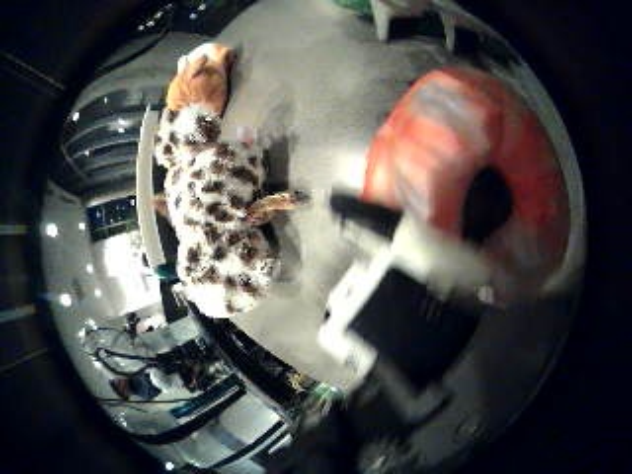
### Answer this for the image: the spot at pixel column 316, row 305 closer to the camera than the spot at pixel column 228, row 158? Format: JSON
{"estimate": false}

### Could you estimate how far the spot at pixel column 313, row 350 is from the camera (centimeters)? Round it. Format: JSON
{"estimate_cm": 15}

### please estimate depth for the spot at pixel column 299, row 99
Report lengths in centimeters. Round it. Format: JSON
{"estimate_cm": 10}

